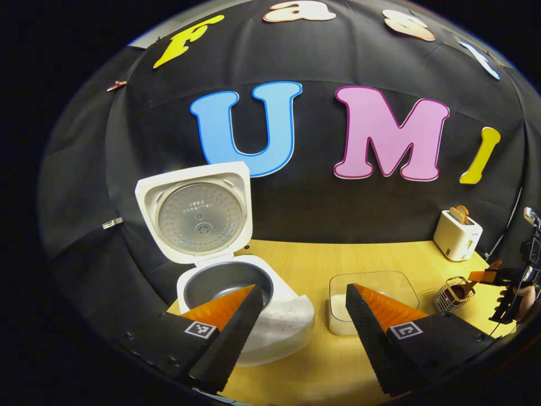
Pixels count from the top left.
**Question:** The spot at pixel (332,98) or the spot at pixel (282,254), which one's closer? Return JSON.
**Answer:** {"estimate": "spot at pixel (332,98)"}

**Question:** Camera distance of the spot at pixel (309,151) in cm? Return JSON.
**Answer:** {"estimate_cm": 46.9}

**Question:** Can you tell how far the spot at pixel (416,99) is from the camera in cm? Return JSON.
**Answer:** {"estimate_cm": 28.9}

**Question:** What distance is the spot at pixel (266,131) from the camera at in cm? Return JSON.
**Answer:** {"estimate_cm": 46.2}

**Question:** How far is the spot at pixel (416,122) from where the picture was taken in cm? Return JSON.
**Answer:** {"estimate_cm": 32.7}

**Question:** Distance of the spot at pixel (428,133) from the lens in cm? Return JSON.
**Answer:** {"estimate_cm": 32.9}

